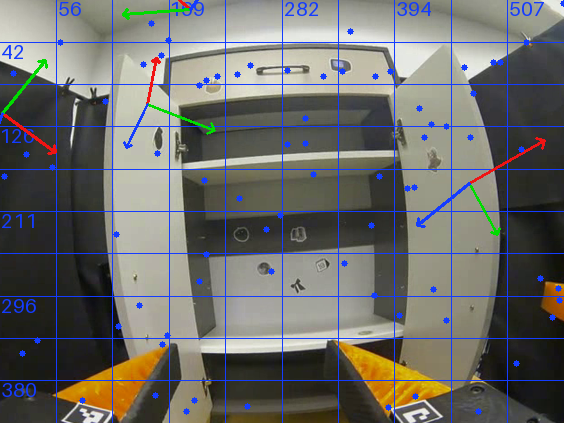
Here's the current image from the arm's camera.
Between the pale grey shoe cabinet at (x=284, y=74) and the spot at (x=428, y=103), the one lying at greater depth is the pale grey shoe cabinet at (x=284, y=74).
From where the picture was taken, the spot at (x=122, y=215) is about 31.0 centimetres away.
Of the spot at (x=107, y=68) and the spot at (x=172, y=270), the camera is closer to the spot at (x=172, y=270).
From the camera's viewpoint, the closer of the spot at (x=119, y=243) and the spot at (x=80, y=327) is the spot at (x=119, y=243).
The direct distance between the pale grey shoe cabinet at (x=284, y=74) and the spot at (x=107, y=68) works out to 157.2 centimetres.
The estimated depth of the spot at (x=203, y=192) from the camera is 76.5 centimetres.
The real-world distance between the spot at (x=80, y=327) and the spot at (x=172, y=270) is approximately 88.0 centimetres.
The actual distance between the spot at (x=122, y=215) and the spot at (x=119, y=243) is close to 4.0 centimetres.
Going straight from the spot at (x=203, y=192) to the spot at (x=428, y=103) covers 60.5 centimetres.
